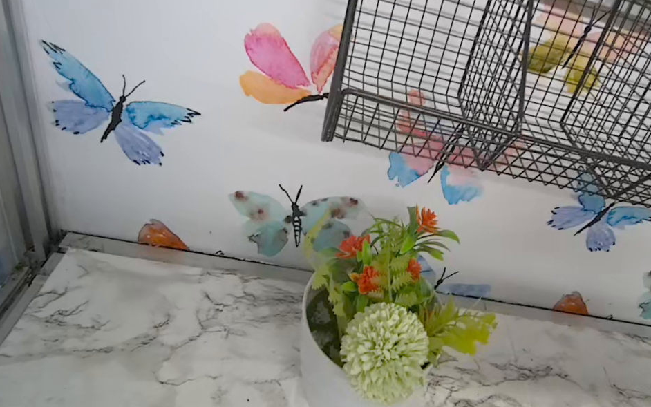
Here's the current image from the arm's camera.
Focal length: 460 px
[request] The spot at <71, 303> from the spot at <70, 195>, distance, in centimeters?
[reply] Approximately 11.8 centimeters
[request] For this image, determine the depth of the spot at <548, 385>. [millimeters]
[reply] Approximately 524 millimeters
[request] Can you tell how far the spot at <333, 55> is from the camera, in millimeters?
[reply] Approximately 442 millimeters
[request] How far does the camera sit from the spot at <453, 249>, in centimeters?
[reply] Approximately 58.0 centimeters
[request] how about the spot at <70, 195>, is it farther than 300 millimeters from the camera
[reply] Yes
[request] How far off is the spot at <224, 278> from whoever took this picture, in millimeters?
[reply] Approximately 563 millimeters
